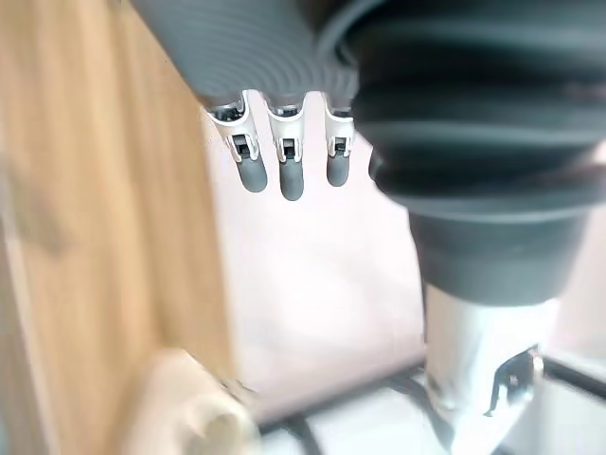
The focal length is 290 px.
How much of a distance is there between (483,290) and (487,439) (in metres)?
0.051

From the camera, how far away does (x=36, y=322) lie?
0.466 feet

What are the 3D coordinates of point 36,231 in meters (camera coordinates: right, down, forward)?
(-0.145, -0.003, 0.148)

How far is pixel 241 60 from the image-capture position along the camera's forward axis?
0.064m

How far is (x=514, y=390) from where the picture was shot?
0.077m

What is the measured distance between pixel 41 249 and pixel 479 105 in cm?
20.2

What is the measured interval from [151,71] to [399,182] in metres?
0.219

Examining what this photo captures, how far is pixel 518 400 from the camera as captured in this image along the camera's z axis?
0.079 metres

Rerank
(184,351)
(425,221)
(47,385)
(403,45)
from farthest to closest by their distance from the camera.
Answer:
(184,351)
(47,385)
(425,221)
(403,45)

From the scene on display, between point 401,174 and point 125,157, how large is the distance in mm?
205

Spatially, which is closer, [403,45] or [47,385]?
[403,45]

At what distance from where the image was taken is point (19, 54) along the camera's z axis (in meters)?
0.148

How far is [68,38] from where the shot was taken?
17.0cm

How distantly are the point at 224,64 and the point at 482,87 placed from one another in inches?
2.13

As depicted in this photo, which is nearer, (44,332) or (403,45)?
(403,45)

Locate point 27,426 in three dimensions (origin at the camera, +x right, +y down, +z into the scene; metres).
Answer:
(-0.141, 0.094, 0.137)

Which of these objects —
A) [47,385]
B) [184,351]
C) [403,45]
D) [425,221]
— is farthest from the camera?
[184,351]

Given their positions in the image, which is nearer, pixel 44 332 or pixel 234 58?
pixel 234 58

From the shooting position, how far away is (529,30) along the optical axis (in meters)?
0.034

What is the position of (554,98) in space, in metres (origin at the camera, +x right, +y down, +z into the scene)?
(0.034, -0.019, 0.040)

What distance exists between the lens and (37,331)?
142 mm

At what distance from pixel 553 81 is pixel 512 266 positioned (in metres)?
0.037

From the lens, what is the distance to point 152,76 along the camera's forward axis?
20.2cm
